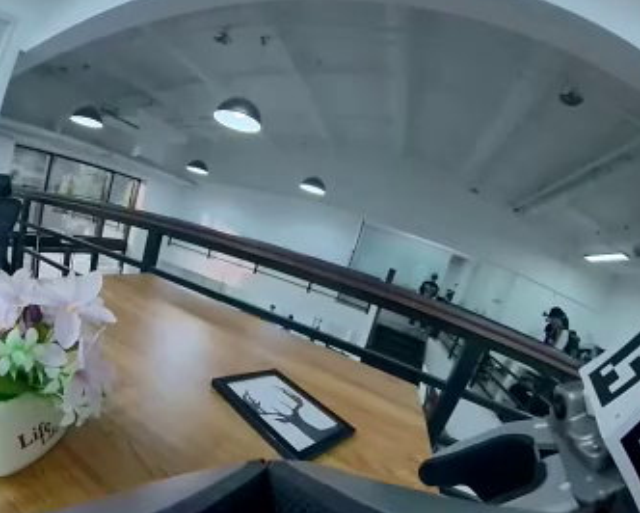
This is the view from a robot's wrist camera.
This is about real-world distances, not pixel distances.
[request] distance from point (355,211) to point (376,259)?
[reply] 1008 mm.
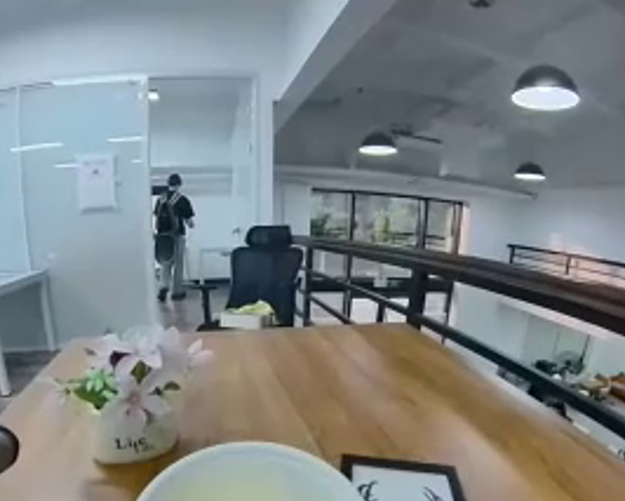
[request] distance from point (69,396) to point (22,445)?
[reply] 154 mm.
